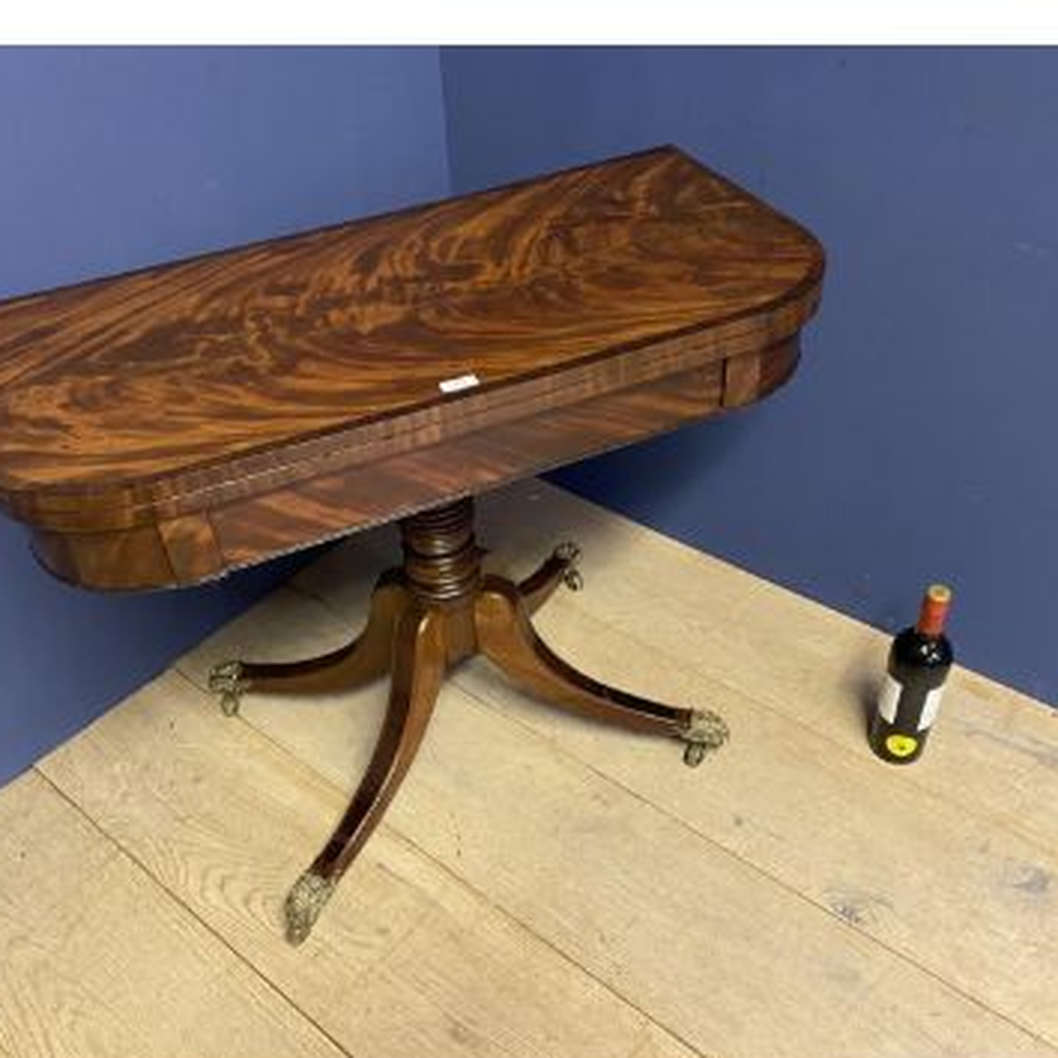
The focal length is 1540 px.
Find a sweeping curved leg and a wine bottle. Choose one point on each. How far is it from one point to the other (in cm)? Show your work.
Sweeping curved leg: at (384, 763), depth ≈ 202.5 cm
Wine bottle: at (913, 682), depth ≈ 201.2 cm
Offset in the image plane ≈ 70.0 cm
Depth offset = 202.5 − 201.2 = 1.3 cm
Straight-line distance = √(offset in the image plane² + depth offset²) = √(70.0² + 1.3²) = 70.0 cm
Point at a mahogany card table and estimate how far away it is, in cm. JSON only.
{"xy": [387, 416], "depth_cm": 153.2}
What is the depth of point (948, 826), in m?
2.024
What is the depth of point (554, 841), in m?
2.030
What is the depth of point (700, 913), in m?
1.942
